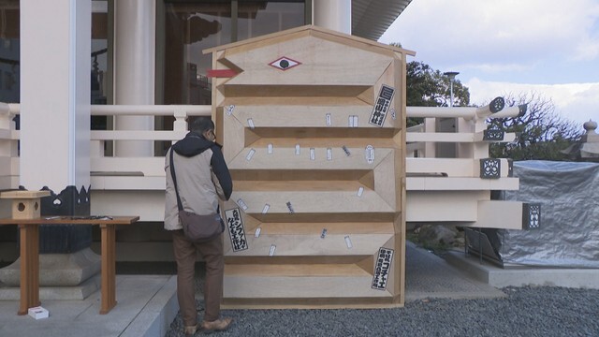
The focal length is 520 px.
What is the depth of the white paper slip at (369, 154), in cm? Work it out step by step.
Edge pixels: (369, 145), (369, 163)
Actual size ≈ 17.4 cm
Apparent size = 163 - 145 = 18 px
Depth = focal length · actual size / apparent size = 520 · 17.4 / 18 = 502.7 cm
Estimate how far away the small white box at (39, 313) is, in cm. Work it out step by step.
Edge pixels: (28, 314), (49, 311)
Actual size ≈ 15.9 cm
Apparent size = √((49 - 28)² + (314 - 311)²) = 21 px
Depth = focal length · actual size / apparent size = 520 · 15.9 / 21 = 393.7 cm
